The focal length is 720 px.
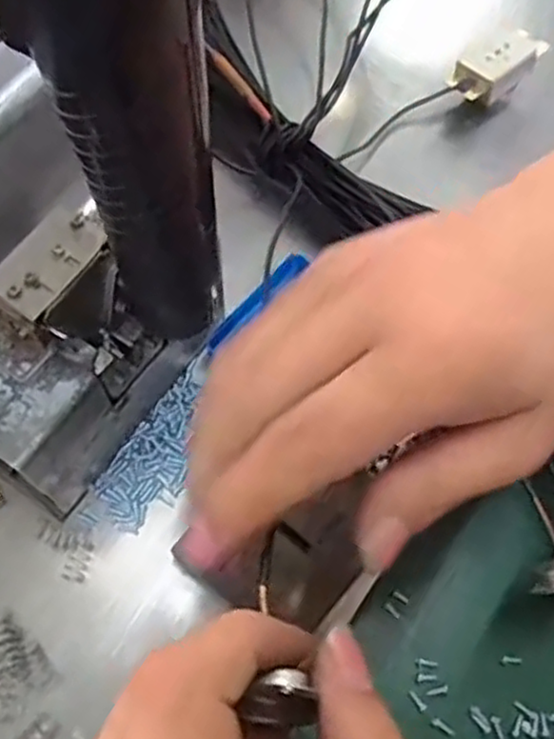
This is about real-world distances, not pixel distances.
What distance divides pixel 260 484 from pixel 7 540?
0.189 m

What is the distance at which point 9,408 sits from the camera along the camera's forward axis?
25.7cm

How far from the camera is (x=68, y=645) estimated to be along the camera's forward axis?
0.297m

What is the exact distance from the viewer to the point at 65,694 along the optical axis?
28.9cm

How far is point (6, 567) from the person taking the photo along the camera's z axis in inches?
12.19

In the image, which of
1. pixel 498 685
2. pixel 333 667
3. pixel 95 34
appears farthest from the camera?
pixel 498 685

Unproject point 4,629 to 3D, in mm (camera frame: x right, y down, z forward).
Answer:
(-113, 107, 291)

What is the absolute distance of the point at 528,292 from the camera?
0.639 feet

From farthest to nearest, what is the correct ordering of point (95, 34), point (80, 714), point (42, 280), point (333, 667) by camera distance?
point (80, 714)
point (42, 280)
point (333, 667)
point (95, 34)

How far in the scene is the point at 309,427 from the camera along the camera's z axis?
0.174 metres

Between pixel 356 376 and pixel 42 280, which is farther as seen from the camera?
pixel 42 280

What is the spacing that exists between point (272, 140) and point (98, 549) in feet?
0.709

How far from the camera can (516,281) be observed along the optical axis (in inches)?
7.69

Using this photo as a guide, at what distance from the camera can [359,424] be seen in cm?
17.5

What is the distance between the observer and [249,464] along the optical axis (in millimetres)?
176

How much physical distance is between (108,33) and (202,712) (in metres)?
0.137

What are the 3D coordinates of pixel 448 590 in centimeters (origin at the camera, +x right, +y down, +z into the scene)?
(8.0, 10.3, 33.7)

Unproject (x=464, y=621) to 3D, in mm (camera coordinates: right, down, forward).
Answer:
(86, 116, 332)

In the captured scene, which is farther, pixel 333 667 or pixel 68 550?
pixel 68 550

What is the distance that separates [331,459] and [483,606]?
20.1 cm

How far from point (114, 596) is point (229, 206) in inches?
9.17

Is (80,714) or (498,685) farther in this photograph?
(498,685)

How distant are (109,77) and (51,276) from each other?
0.111 metres
